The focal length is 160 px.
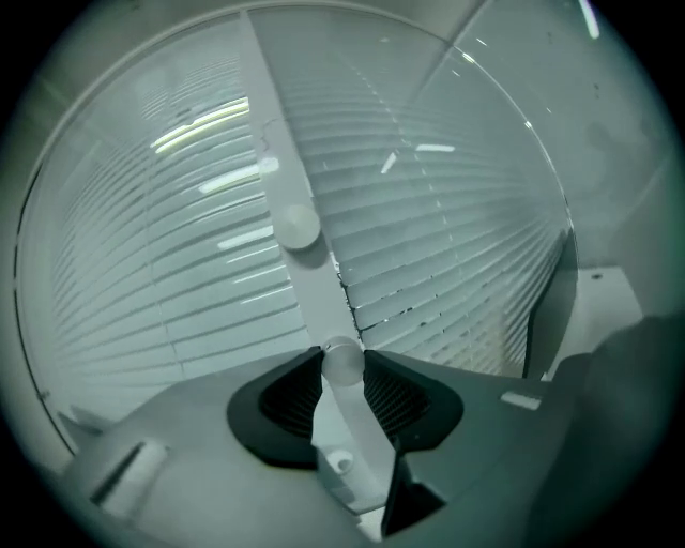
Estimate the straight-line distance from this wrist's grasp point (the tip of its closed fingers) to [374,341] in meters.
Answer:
0.036

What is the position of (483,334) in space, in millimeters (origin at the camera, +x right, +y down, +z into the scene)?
(189, 85, 169)

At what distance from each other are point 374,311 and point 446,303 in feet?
0.290

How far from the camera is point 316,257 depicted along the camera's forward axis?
0.380 feet

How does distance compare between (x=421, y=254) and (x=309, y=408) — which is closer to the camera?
(x=309, y=408)

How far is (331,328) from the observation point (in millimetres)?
114

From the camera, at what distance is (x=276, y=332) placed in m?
0.122

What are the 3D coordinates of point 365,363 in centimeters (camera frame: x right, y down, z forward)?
(1.5, 6.1, 9.9)

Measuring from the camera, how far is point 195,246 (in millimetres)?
110

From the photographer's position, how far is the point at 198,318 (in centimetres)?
10.9

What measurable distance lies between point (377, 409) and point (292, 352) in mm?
78

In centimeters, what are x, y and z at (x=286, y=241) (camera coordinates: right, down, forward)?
(-3.6, -2.0, 9.9)

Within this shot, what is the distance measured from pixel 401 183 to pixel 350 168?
0.190 ft

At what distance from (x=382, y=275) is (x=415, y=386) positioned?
0.331 feet

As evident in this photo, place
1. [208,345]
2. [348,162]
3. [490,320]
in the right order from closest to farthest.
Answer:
[208,345] < [348,162] < [490,320]

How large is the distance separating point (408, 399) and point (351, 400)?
7.4 cm

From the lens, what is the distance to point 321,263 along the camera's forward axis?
11.7cm

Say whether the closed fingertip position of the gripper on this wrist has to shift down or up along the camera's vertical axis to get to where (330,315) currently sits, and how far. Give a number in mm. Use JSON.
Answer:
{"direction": "up", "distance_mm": 21}

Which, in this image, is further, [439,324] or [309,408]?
[439,324]

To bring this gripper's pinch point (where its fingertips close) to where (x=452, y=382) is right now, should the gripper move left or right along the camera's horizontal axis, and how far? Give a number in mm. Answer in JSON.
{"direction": "right", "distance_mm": 34}

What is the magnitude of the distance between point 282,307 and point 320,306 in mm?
34

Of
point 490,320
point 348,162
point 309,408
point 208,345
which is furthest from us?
point 490,320

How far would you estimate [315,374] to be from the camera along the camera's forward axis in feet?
0.301

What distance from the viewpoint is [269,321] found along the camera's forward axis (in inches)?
4.77

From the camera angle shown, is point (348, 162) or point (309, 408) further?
point (348, 162)

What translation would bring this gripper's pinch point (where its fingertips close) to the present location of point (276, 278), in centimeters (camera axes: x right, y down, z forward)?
(-6.1, -4.8, 1.4)

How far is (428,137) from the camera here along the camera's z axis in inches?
6.85
